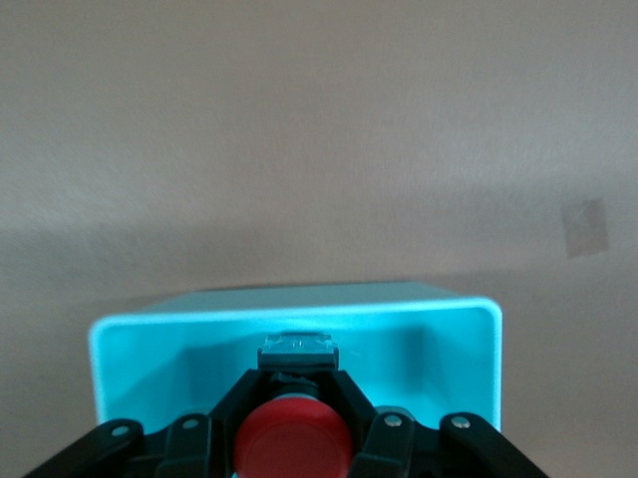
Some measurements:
cyan bin position in the image: (131, 358)
pixel of the red button: (292, 441)
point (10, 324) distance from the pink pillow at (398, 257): Not found.
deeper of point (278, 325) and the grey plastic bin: Not in this picture.
